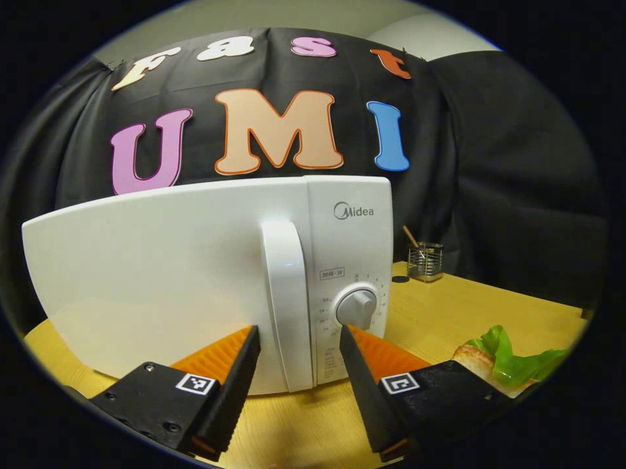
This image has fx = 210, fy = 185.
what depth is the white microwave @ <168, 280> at 11 centimeters.
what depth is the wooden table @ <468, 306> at 32 centimeters.
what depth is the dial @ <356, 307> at 15 centimeters.
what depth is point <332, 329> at 15 centimeters.
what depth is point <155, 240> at 10 centimeters.
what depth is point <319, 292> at 14 centimeters.
